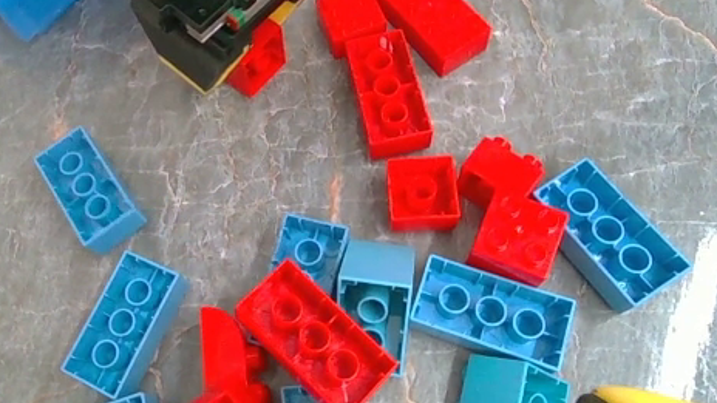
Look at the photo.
Q: For someone being photographed and looking back at this camera, is the teal-blue lego at column 512, row 402 on their left or right?
A: left
Q: Would the teal-blue lego at column 512, row 402 be in the half of this photo touching the neighbouring image if the neighbour went on the left?
A: no
Q: Right or left: which direction should I push the blue brick at column 614, row 247 to close its gap with the photo's centre line?
A: left
Q: Starting from the centre of the picture, which direction leads toward the blue brick at column 614, row 247, left or right?
A: right
